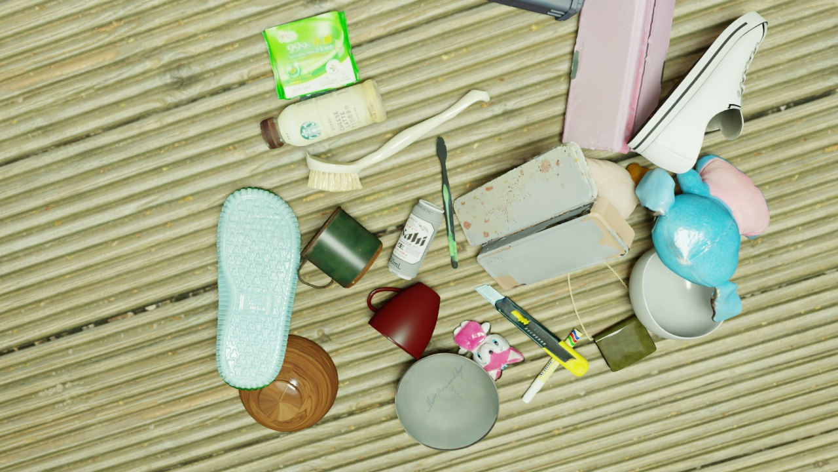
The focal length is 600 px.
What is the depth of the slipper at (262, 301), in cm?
83.1
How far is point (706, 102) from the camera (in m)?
0.691
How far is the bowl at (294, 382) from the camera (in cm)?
86.0
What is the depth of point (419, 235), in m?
0.809
